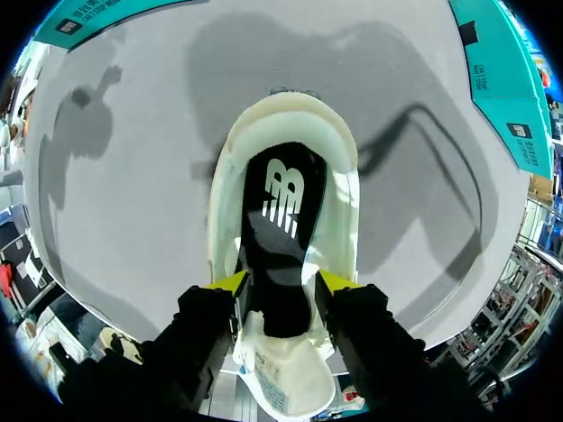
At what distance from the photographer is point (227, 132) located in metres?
0.161

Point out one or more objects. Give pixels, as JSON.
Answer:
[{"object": "black insole", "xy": [284, 204]}]

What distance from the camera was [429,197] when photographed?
0.191m

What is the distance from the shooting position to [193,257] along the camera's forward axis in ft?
0.654

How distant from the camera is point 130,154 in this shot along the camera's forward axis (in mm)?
159

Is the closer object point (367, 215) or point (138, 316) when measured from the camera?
point (367, 215)

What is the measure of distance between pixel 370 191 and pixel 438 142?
125mm

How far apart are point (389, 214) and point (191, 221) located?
0.218 m

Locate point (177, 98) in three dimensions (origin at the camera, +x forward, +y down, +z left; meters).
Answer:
(0.146, -0.111, 0.105)

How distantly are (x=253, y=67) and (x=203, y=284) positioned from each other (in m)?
0.248

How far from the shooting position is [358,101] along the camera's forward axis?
6.13 inches

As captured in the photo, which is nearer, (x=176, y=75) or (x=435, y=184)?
(x=176, y=75)

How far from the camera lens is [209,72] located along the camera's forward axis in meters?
0.141

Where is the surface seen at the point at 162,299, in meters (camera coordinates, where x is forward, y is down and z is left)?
(0.221, 0.133, 0.175)

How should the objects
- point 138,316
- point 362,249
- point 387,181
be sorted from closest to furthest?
point 387,181 → point 362,249 → point 138,316

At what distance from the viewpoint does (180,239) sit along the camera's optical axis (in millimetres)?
192

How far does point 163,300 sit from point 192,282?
0.252 feet

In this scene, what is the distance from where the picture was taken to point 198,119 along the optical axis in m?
0.155
